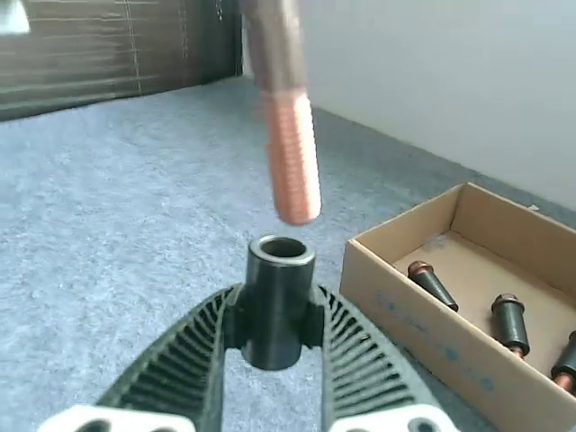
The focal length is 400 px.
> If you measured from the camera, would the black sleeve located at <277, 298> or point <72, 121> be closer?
The black sleeve located at <277, 298> is closest.
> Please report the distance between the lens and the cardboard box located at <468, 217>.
I'd say 13.8 inches.
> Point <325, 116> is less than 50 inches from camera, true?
yes
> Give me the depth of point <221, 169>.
18.1 inches or so.
